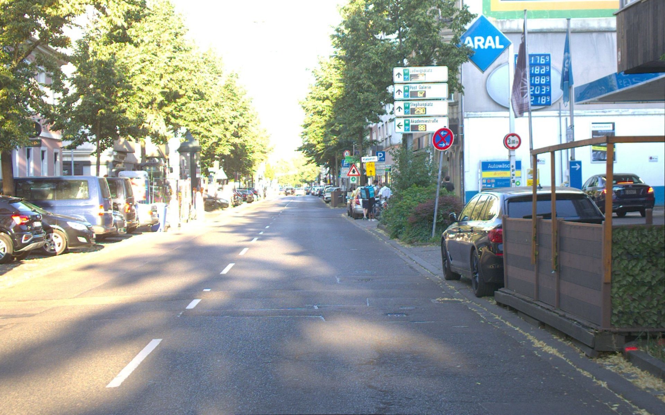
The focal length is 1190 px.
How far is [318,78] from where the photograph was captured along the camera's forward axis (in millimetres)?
67053

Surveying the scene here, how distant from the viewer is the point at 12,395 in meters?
8.99

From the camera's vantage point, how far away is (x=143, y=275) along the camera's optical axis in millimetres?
21308

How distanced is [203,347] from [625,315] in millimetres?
3981

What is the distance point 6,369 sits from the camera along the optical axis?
10.3m

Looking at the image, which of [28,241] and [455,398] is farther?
[28,241]

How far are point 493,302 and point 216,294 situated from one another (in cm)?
405

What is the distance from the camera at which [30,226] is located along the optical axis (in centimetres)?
2611

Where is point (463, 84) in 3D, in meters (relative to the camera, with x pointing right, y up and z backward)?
(4.93, 4.38, -43.92)

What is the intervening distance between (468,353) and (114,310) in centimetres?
594

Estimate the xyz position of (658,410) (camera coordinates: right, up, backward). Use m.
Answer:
(2.23, -1.40, -8.05)

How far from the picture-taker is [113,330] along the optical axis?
13.0 meters

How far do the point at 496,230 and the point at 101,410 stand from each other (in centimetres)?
855

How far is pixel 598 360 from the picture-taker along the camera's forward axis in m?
10.2

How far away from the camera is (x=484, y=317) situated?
14.1 metres

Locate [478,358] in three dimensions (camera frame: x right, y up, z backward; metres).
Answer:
(1.34, -1.40, -10.79)

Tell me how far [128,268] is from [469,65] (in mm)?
22844

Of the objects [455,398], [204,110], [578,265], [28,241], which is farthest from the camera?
[204,110]

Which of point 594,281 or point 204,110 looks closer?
point 594,281

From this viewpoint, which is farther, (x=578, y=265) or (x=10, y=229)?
(x=10, y=229)

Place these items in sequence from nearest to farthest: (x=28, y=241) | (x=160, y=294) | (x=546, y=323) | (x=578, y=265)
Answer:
(x=578, y=265), (x=546, y=323), (x=160, y=294), (x=28, y=241)

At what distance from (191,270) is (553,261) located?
10532 mm

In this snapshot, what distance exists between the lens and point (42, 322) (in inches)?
555
